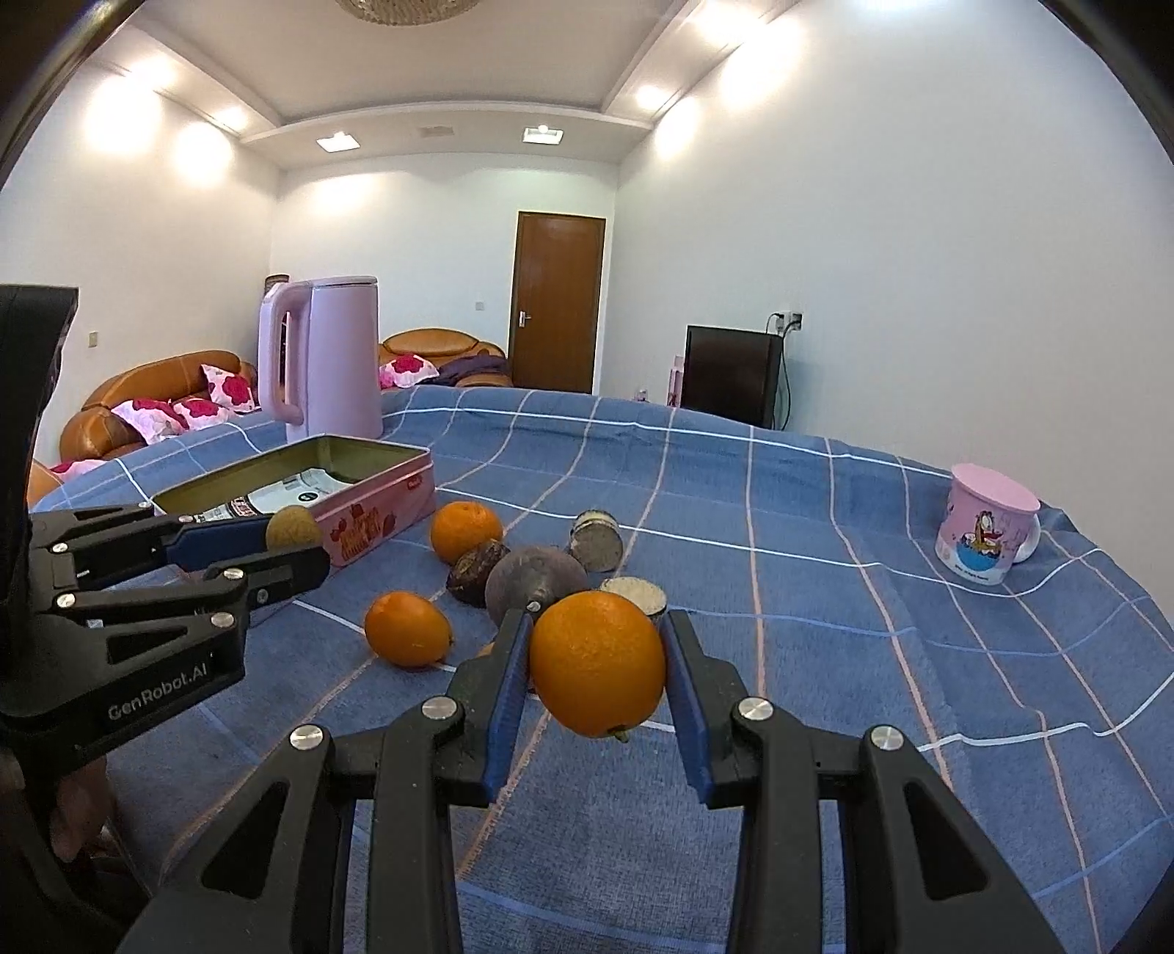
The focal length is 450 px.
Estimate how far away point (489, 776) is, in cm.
6.1
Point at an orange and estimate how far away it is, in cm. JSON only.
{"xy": [596, 654], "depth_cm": 9.8}
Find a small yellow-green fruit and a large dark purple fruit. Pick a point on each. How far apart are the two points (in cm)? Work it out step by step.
Small yellow-green fruit: at (291, 528), depth ≈ 14.6 cm
Large dark purple fruit: at (532, 577), depth ≈ 19.2 cm
Difference in the image plane ≈ 9.3 cm
Depth difference = 19.2 - 14.6 = 4.6 cm
Total distance = √(difference in the image plane² + depth difference²) = √(9.3² + 4.6²) = 10.4 cm
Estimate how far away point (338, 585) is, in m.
0.235
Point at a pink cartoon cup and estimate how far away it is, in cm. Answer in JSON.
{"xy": [976, 531], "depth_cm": 27.9}
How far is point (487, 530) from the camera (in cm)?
26.7
